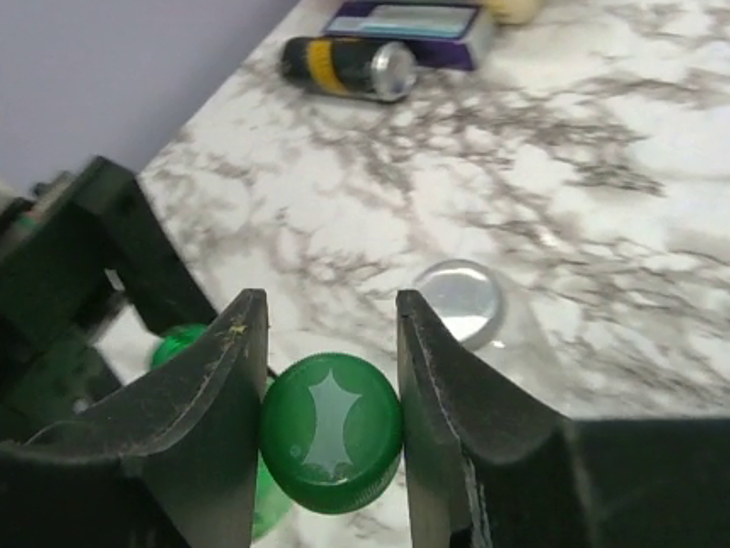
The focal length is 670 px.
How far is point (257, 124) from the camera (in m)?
0.748
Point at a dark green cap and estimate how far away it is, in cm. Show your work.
Location: (331, 413)
Edge pixels: (331, 353), (331, 513)
Size in the image = 513 - 353 = 160 px
Real size ≈ 2.8 cm
Distance from the camera = focal length × real size / size in the image = 670 × 2.8 / 160 = 11.7 cm
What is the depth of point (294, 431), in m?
0.119
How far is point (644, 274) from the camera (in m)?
0.445
